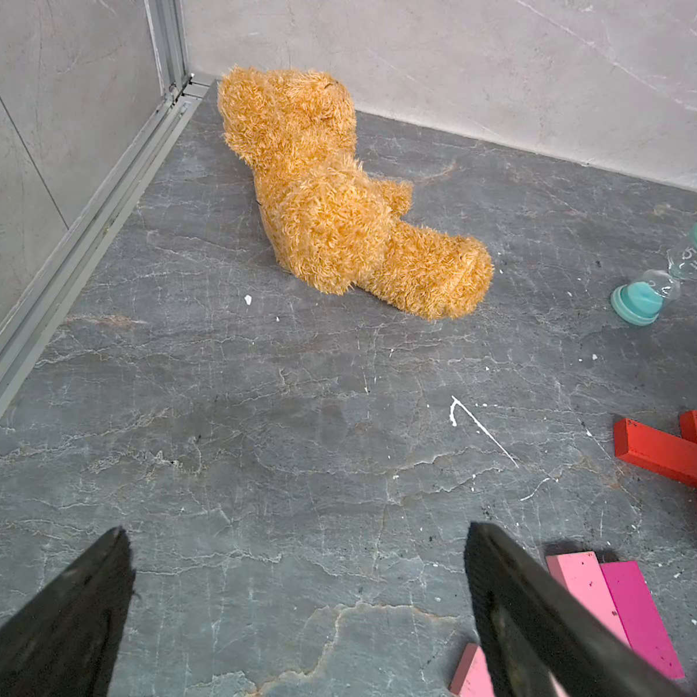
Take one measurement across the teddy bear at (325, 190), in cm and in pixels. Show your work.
True size ≈ 23.9 cm
Endpoints: (225, 76), (437, 318)
Apparent size = √((437 − 225)² + (318 − 76)²) = 322 px
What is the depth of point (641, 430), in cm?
31.6
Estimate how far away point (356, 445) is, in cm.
30.3
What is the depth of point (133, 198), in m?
0.408
